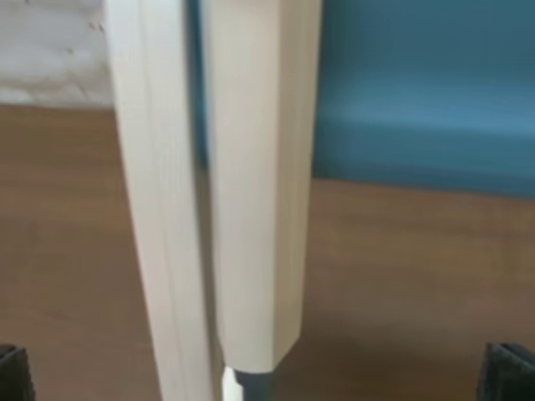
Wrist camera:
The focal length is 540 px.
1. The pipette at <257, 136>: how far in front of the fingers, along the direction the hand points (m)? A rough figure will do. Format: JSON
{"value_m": 0.04}
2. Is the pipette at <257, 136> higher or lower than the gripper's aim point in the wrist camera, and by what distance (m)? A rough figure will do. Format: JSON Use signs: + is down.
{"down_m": -0.03}
